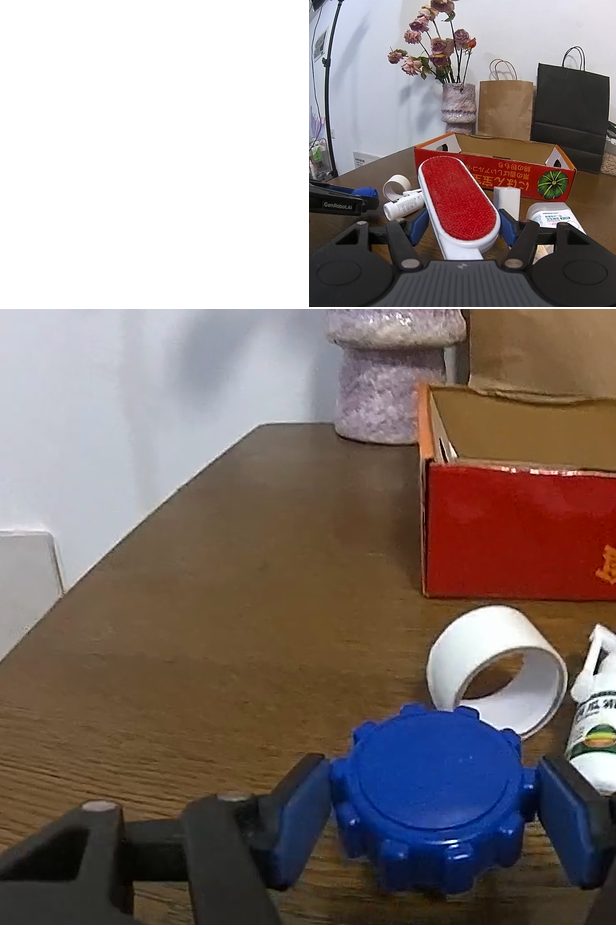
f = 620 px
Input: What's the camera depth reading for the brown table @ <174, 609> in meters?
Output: 0.317
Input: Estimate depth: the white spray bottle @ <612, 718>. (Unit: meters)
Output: 0.177
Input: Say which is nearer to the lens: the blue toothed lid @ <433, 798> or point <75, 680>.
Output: blue toothed lid @ <433, 798>
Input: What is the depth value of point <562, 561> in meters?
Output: 0.283
